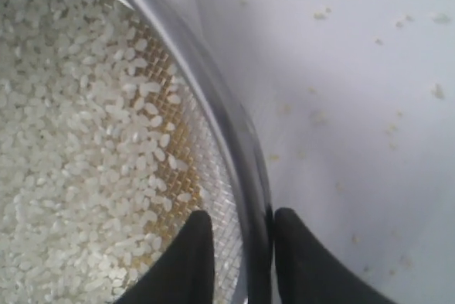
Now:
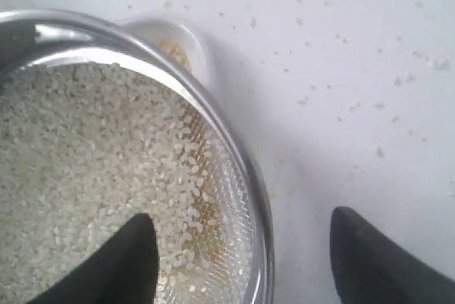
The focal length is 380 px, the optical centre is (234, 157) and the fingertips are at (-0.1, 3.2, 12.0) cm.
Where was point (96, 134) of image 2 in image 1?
[11, 70]
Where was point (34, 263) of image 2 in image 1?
out of view
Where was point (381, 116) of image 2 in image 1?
[444, 36]
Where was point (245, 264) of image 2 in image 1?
[232, 256]
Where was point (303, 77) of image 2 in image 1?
out of view
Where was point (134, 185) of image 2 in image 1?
[70, 144]
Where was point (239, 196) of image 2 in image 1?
[220, 163]
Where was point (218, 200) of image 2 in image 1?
[192, 167]
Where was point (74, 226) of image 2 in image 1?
out of view
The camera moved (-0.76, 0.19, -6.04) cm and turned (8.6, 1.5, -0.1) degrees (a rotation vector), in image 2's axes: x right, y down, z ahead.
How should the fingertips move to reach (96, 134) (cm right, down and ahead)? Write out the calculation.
In image 1: (11, 70)
Lens distortion: small
Corrected for the turn = (11, 70) rotated by (-8.6, -1.5, 0.1) degrees = (3, 127)
Disparity in x = 3 - 96 = -93 px
Pixels from centre = 3 - 234 = -231 px
Depth = (focal length * move right - pixels from centre * move ahead) / disparity = (380 * (-0.76) - (-231) * (-6.04)) / (-93) = (-288.8 - 1395.24) / (-93) = -1684.04 / (-93) = 18.1 cm
Right of the camera = (x - centre x) * depth / focal length = (96 - 234) * 18.1 / 380 = -6.6 cm
Down from the camera = (y - centre y) * depth / focal length = (134 - 157) * 18.1 / 380 = -1.1 cm
From the fingertips = (right, down, depth) - fingertips = (-6.6, -1.1, 18.1) - (-0.1, 3.2, 12.0) = (-6.5, -4.3, 6.1) cm
Would closing now pinch that exact spot? no
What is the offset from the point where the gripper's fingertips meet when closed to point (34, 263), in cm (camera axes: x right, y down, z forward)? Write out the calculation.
In image 1: out of view, so can't triangulate
Estimated depth ≈ 18.1 cm
Right of the camera = (x - centre x) * depth / focal length = (34 - 234) * 18.1 / 380 = -9.5 cm
Down from the camera = (y - centre y) * depth / focal length = (263 - 157) * 18.1 / 380 = 5.0 cm
From the fingertips = (right, down, depth) - fingertips = (-9.5, 5.0, 18.1) - (-0.1, 3.2, 12.0) = (-9.4, 1.8, 6.1) cm
Would closing now pinch that exact spot? no
